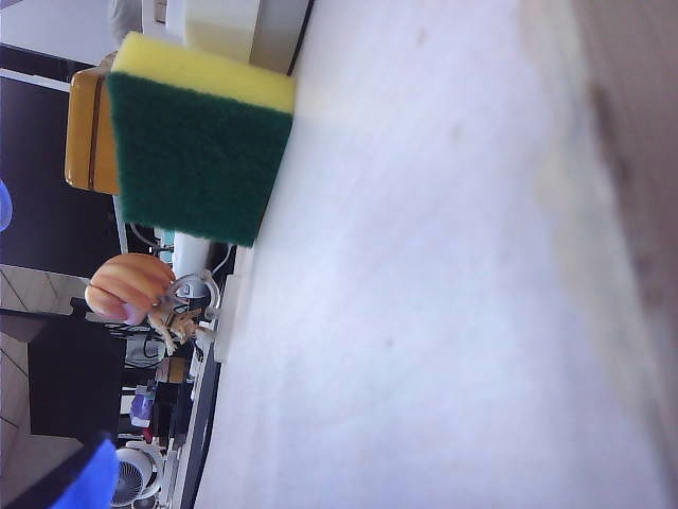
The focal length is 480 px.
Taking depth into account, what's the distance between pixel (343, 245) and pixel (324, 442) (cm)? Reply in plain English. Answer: Measured point to point, pixel (343, 245) and pixel (324, 442) are 3.2 cm apart.
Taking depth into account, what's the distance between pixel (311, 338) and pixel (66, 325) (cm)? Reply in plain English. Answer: Measured point to point, pixel (311, 338) and pixel (66, 325) are 145.3 cm apart.
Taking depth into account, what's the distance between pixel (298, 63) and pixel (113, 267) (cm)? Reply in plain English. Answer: Measured point to point, pixel (298, 63) and pixel (113, 267) are 19.5 cm apart.
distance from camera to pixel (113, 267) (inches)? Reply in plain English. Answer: Pixel (113, 267) has a depth from the camera of 12.7 in.
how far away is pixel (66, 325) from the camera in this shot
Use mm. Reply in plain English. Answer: Pixel (66, 325) is at a depth of 1323 mm.
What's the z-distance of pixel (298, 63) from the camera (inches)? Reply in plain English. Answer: Pixel (298, 63) is at a depth of 8.5 in.
